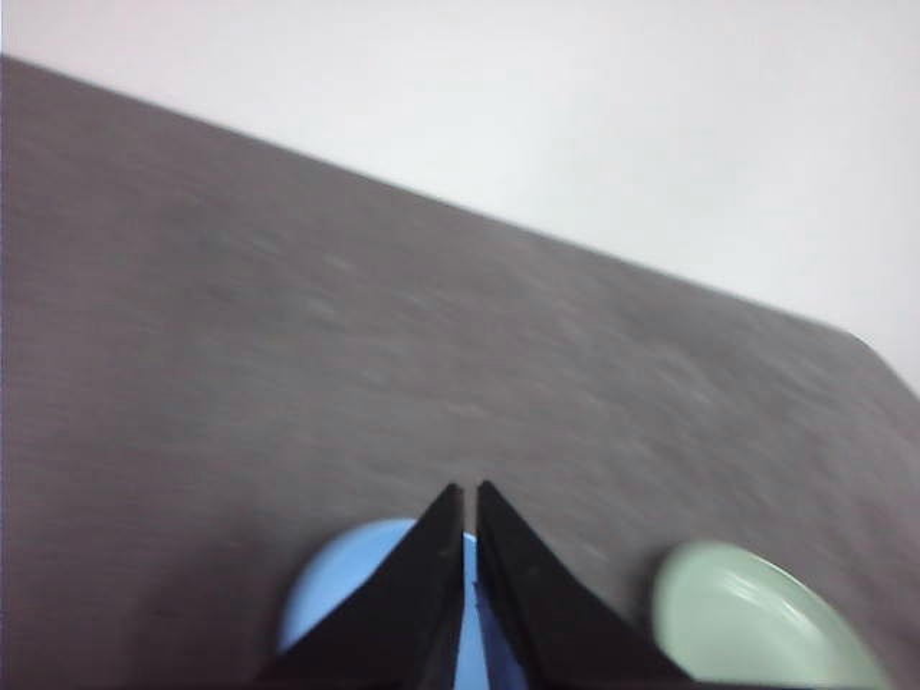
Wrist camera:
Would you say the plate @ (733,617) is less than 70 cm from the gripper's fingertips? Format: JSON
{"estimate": true}
